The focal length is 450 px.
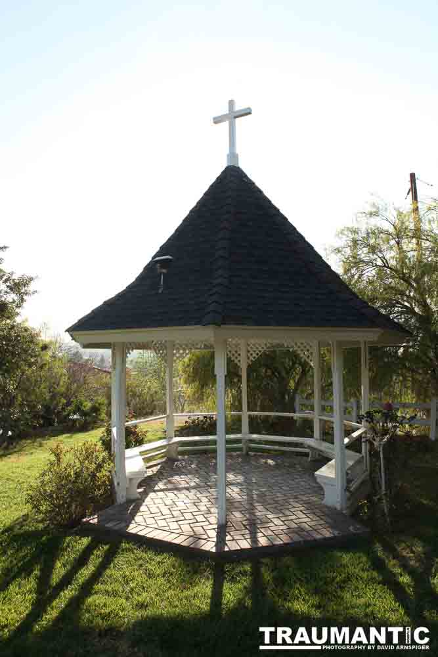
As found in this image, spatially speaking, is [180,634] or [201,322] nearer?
[180,634]

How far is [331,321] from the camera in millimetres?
6246

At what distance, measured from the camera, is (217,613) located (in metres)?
4.20

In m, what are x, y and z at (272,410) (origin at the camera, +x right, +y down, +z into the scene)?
(1.83, 2.83, 15.35)

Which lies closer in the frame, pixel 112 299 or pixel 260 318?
pixel 260 318

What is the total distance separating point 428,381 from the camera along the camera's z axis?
473 inches

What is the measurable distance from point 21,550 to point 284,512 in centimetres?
352

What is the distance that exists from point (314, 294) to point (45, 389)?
12834 mm

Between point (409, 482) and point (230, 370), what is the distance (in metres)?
7.91

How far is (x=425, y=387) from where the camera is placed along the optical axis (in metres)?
12.3

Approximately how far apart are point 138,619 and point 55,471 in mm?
3038

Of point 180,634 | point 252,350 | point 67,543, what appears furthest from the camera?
point 252,350

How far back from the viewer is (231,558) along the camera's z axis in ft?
16.9

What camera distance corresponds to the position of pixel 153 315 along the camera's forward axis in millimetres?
6496

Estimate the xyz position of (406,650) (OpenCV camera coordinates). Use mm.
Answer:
(1545, 2649, 3676)

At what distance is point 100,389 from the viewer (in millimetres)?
20828

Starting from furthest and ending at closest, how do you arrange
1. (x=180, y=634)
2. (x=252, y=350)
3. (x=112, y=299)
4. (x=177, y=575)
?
1. (x=252, y=350)
2. (x=112, y=299)
3. (x=177, y=575)
4. (x=180, y=634)

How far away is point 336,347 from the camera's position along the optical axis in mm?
6840

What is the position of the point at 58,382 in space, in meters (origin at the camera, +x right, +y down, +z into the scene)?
(-6.48, 2.19, 18.08)

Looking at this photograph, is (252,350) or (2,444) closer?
(252,350)

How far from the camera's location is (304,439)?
9.20 m

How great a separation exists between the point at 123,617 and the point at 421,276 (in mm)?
9914

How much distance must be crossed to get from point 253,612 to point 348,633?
86 cm
